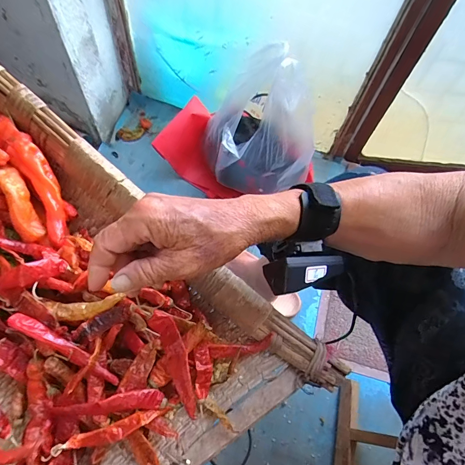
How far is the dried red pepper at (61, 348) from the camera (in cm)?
29.0
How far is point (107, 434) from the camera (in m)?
0.275
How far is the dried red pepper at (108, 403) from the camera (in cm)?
28.9
